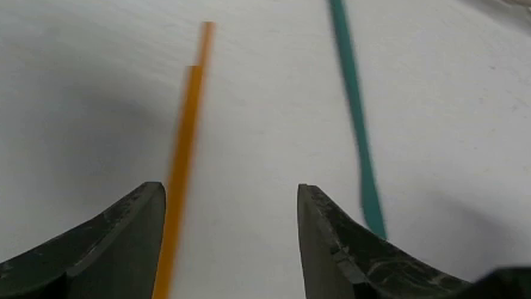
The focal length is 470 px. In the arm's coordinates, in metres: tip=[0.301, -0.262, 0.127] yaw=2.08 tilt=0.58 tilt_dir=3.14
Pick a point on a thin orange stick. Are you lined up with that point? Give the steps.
Thin orange stick: pixel (189, 116)
Going straight down, the gripper lands at: (171, 96)
Gap right in the image: about 0.009 m
Gap up in the image: about -0.012 m
Image right, in the arm's axes = (cos(yaw), sin(yaw)) = (cos(2.08), sin(2.08)) = (-0.487, 0.873)
Image up, in the arm's axes = (-sin(yaw), cos(yaw)) = (-0.873, -0.487)
Move = gap right * image right + gap up * image up = 0.009 * (-0.487, 0.873) + (-0.012) * (-0.873, -0.487) = (0.006, 0.014) m
Goal = tip + move = (0.301, -0.262) + (0.006, 0.014) = (0.307, -0.248) m
Length of the move = sqrt(0.006^2 + 0.014^2) = 0.015 m
Lined up (within 0.02 m)? 0.015 < 0.02, so yes
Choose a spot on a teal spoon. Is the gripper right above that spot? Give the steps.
Teal spoon: pixel (369, 196)
Going straight down, the gripper lands at: (171, 96)
Gap right in the image: about 0.126 m
Gap up in the image: about -0.080 m
Image right, in the arm's axes = (cos(yaw), sin(yaw)) = (cos(2.08), sin(2.08)) = (-0.487, 0.873)
Image up, in the arm's axes = (-sin(yaw), cos(yaw)) = (-0.873, -0.487)
Move = gap right * image right + gap up * image up = 0.126 * (-0.487, 0.873) + (-0.080) * (-0.873, -0.487) = (0.008, 0.149) m
Goal = tip + move = (0.301, -0.262) + (0.008, 0.149) = (0.309, -0.113) m
Length of the move = sqrt(0.008^2 + 0.149^2) = 0.149 m
Lined up (within 0.02 m)? 0.149 >= 0.02, so no
